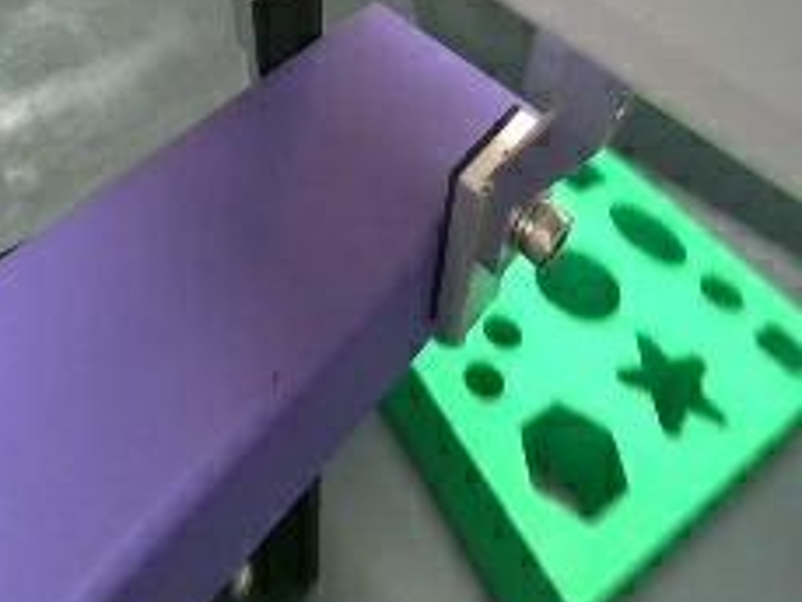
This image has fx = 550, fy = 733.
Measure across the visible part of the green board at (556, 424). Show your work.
Physical size ≈ 23.1 cm
Opposite edges: (455, 526), (727, 254)
Size in pixels = √((727 - 455)² + (526 - 254)²) = 385 px
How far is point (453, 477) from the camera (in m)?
0.28
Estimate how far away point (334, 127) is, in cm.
13.9
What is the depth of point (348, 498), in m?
0.30
